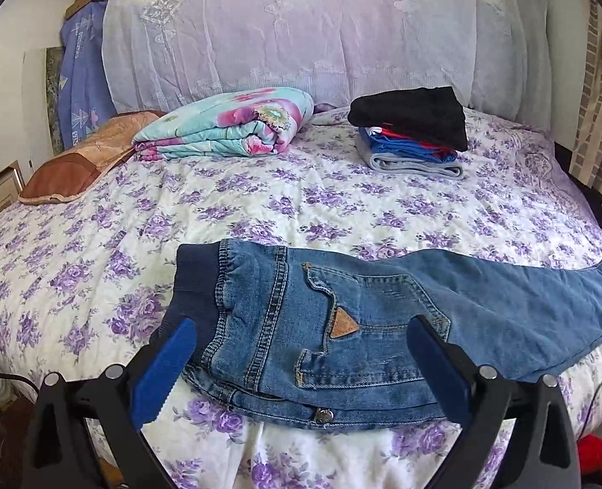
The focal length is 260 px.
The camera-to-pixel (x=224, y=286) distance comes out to 7 in.
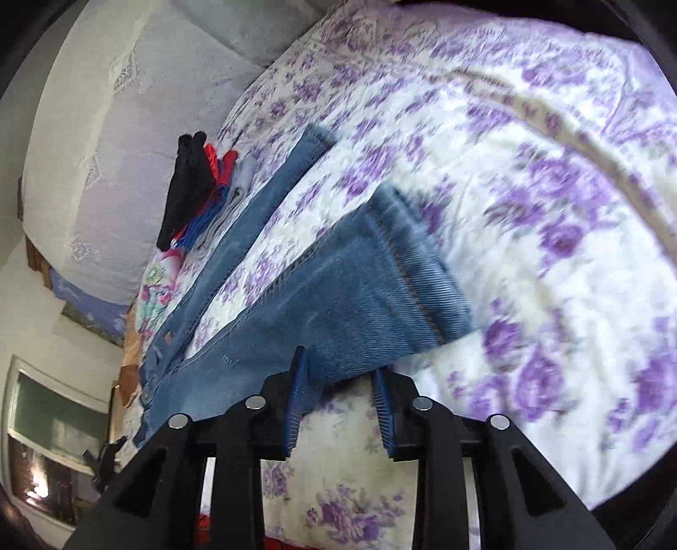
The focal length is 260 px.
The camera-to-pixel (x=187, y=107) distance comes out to 23 in.
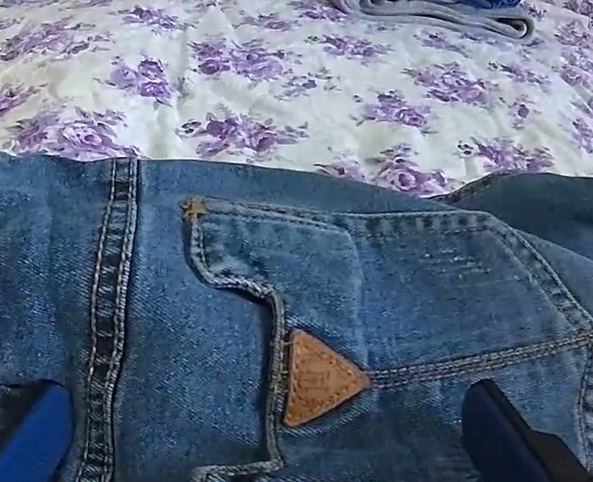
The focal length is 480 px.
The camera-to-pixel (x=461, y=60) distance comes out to 15 in.
